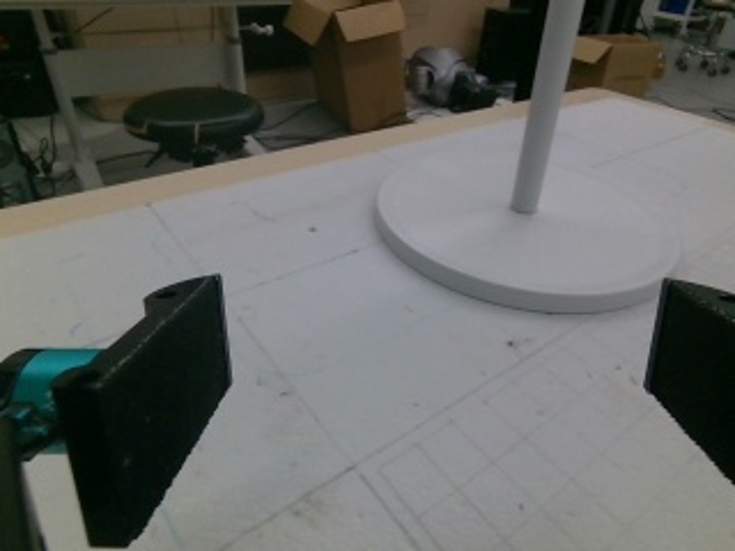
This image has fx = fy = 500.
Tell me the distance from the viewpoint to point (685, 161). I need it in inches.
18 inches
Which lies at the greater depth: point (276, 483) or point (616, 86)?
point (616, 86)
is point (733, 92) further away than 300 inches from cam
no
So how far away from us is point (593, 164) in this picture in inches?
18 inches
